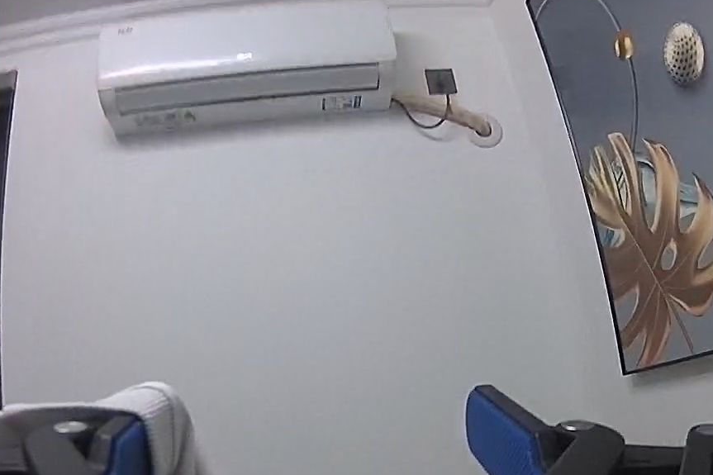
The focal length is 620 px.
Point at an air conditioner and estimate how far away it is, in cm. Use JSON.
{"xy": [293, 60], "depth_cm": 155.9}
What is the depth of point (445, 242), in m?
1.624
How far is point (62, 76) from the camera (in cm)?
174.9
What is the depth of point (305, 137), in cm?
171.0
